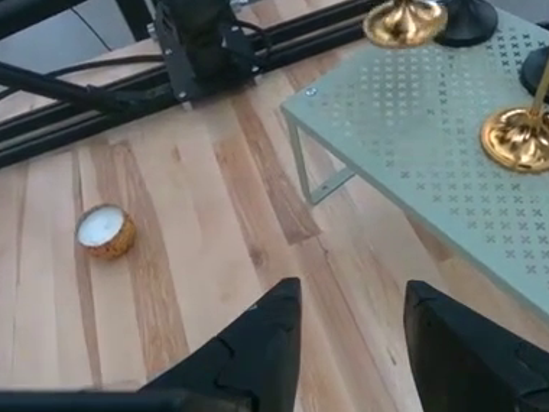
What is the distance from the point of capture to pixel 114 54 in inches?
31.27

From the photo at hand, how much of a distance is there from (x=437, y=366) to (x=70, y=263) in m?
0.555

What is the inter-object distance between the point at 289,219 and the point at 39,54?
2.168ft

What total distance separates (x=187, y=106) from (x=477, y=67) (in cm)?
40.6

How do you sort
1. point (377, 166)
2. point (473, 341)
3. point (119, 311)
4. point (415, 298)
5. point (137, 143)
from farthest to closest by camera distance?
point (137, 143) > point (119, 311) > point (377, 166) > point (415, 298) > point (473, 341)

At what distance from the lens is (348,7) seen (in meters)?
0.720

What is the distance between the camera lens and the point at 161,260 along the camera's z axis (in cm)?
54.3

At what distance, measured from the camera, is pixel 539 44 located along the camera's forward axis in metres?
0.410

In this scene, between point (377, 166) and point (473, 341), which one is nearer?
point (473, 341)

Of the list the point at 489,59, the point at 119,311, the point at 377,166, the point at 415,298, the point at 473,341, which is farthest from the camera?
the point at 119,311

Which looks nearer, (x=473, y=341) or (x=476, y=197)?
(x=473, y=341)

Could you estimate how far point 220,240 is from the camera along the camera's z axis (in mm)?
543

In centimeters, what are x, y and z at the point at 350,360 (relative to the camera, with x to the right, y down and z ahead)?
(7.2, 14.6, 43.5)

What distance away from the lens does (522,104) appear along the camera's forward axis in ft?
1.232

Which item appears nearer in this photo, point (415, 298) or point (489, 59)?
point (415, 298)

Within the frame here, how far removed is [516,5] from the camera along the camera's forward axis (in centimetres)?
196.8

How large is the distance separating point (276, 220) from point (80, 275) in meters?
0.235

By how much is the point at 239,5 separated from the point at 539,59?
0.556 meters

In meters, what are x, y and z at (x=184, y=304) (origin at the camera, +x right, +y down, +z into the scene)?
(-0.095, 0.105, 0.505)

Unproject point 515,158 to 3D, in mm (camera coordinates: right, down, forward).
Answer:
(180, -36, 337)

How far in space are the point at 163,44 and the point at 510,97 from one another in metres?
0.536

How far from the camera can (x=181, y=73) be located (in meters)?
0.689

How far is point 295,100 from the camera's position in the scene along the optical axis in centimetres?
42.5
